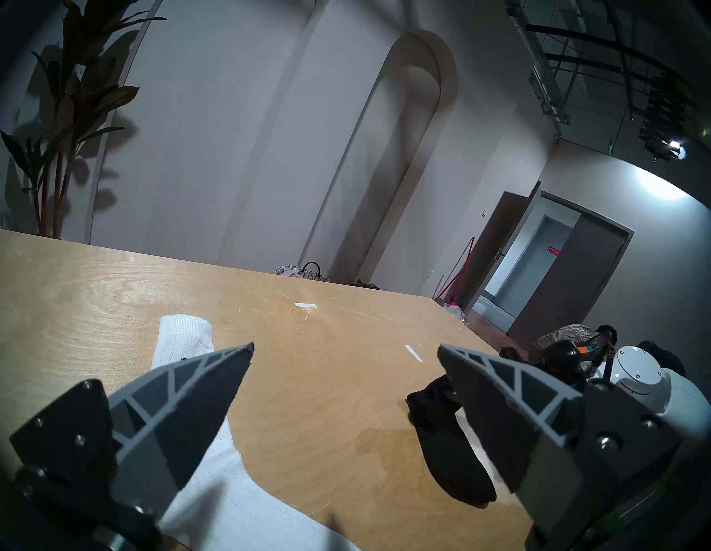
point (311, 208) or point (125, 130) in front: Point (125, 130).
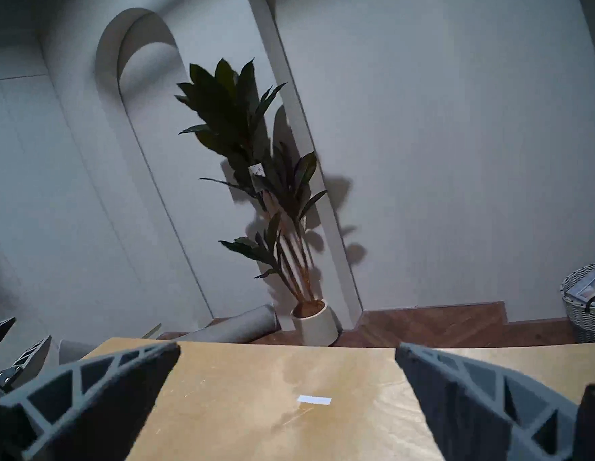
point (393, 100) or point (243, 195) in front: Point (393, 100).
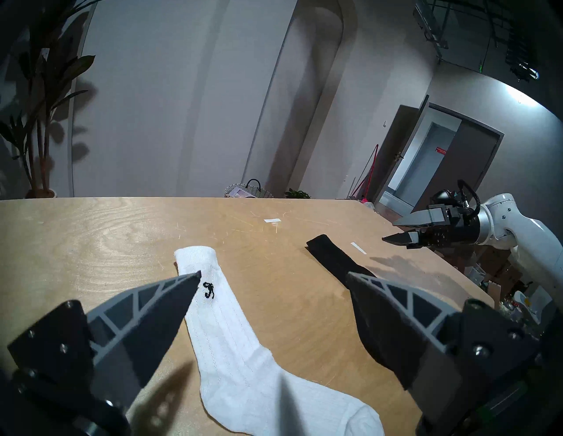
point (260, 64) or point (293, 262) in front: Point (293, 262).
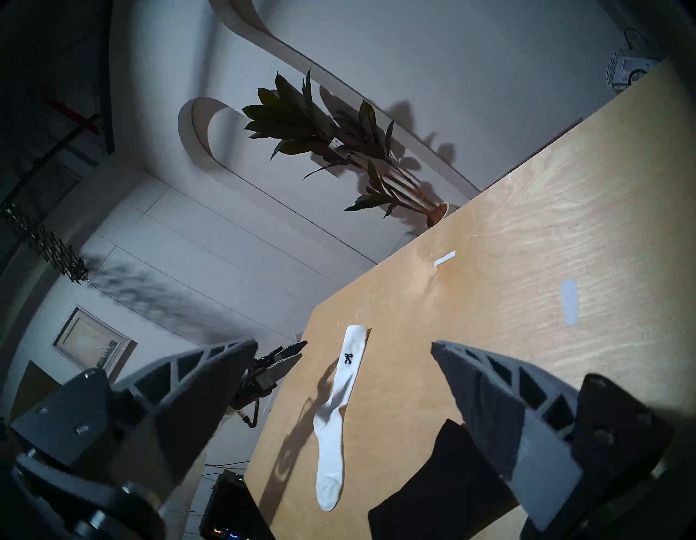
point (209, 206) or point (578, 111) in front: Point (578, 111).
